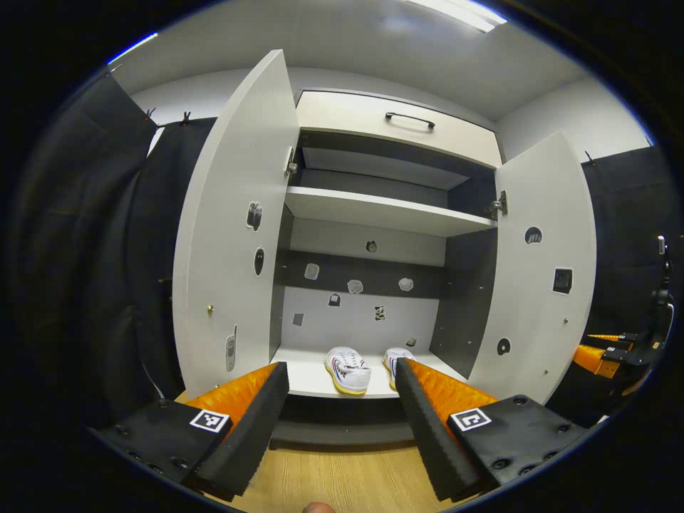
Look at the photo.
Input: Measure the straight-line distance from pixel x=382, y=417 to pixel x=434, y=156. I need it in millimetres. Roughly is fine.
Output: 823
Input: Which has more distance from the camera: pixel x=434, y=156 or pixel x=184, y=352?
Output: pixel x=434, y=156
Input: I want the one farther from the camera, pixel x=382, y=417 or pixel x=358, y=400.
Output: pixel x=358, y=400
